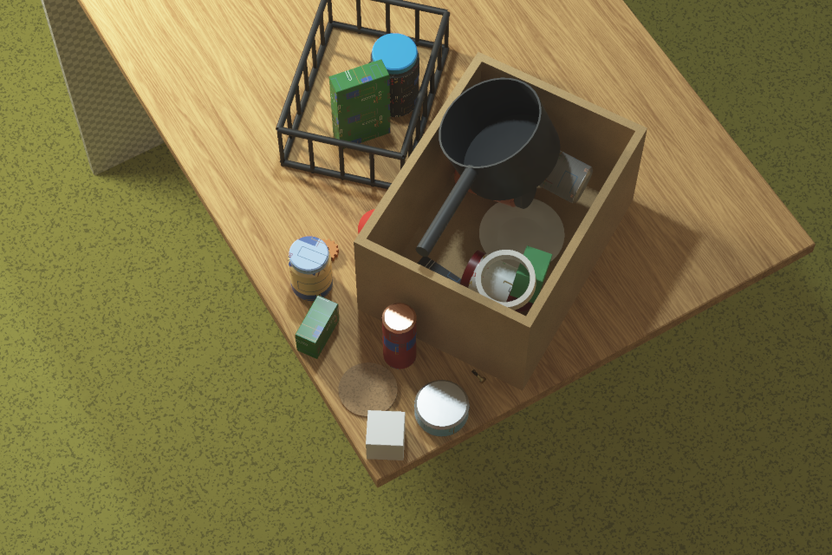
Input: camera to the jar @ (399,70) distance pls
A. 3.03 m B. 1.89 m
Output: A. 3.03 m
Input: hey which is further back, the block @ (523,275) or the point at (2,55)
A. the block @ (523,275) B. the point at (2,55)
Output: B. the point at (2,55)
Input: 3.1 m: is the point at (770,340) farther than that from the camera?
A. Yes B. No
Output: A. Yes
